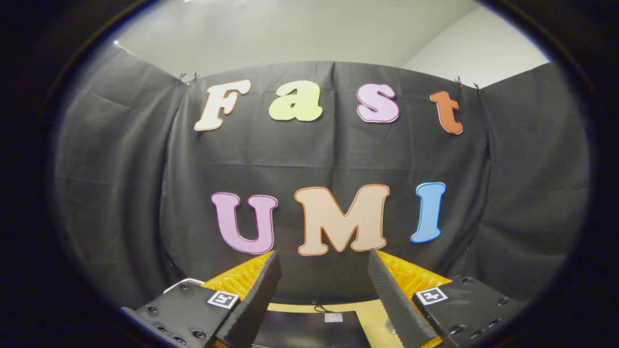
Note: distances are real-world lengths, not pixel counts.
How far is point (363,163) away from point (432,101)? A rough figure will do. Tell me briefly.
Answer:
That's roughly 22 inches.
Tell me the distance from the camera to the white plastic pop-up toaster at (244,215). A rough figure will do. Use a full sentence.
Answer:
I don't see any white plastic pop-up toaster in this image.
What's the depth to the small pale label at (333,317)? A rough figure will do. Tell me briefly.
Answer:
I'd estimate 18 inches.
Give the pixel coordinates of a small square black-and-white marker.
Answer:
(223,299)
